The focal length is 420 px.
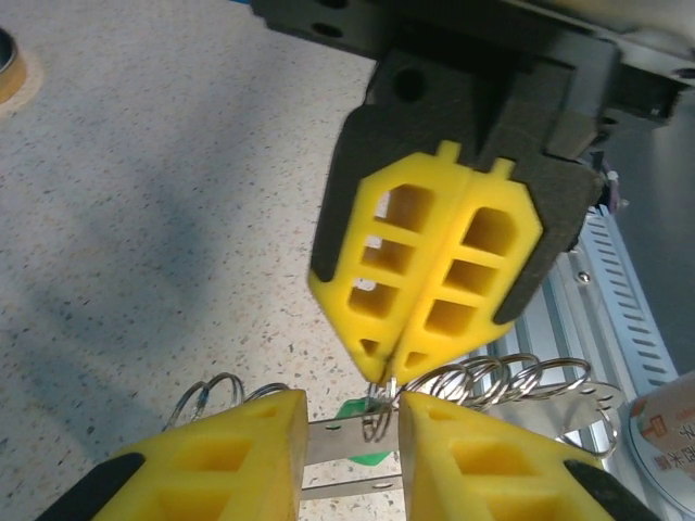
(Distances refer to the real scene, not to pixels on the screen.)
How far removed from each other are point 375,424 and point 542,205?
0.221 feet

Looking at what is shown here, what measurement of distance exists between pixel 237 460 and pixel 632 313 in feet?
1.15

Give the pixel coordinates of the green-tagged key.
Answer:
(355,411)

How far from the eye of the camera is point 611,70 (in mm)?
74

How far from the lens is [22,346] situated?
229 millimetres

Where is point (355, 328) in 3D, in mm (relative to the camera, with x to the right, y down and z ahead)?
(2, 16, 101)

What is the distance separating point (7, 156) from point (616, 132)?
38.6cm

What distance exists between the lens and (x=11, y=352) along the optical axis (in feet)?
0.74

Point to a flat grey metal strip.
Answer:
(336, 441)

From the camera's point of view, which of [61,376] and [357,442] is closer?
[357,442]

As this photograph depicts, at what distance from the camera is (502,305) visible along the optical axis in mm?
96

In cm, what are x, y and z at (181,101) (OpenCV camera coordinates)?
(-15.5, -14.9, 39.5)

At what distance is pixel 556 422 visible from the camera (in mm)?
117

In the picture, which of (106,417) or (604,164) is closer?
(106,417)

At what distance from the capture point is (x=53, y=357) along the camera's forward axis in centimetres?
22.9

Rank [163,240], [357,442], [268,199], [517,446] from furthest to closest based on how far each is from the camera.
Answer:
[268,199]
[163,240]
[357,442]
[517,446]

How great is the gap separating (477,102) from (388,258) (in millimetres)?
38

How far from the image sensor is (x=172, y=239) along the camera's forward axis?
29.3 centimetres

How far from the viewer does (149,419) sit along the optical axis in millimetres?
218
